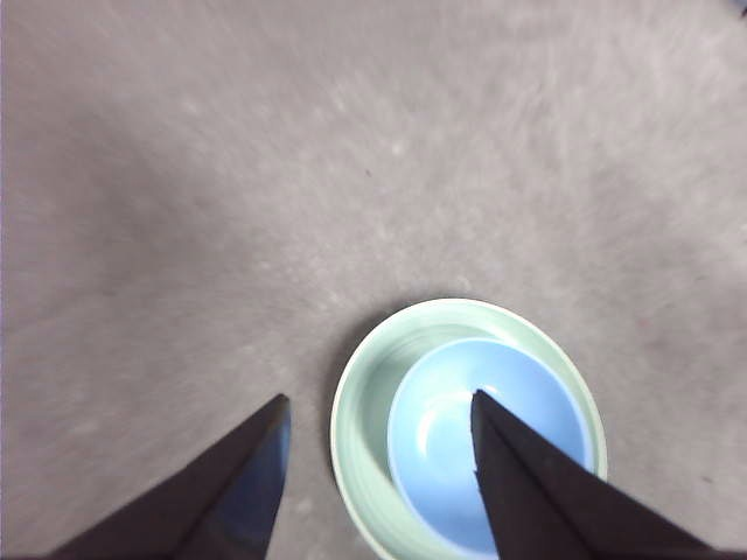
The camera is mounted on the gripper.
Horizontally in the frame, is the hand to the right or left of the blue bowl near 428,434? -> left
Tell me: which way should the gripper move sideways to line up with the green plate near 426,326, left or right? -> right
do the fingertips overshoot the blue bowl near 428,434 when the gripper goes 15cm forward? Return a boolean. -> false
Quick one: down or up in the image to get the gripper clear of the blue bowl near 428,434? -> up
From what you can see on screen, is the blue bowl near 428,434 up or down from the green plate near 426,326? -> down
